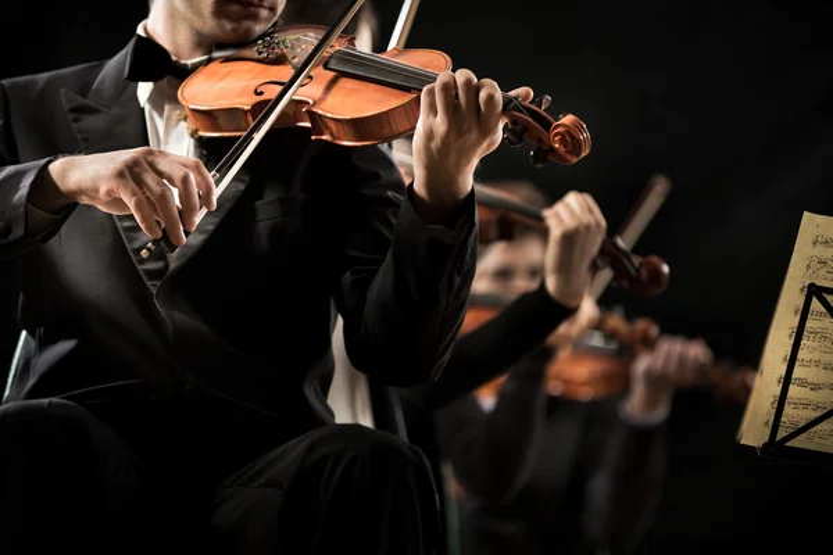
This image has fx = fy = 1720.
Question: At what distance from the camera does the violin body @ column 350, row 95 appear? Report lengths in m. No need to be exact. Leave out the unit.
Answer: 2.0

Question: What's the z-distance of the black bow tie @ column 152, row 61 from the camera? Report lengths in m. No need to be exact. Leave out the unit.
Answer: 2.2

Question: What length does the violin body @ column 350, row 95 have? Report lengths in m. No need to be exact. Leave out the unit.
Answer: 0.5

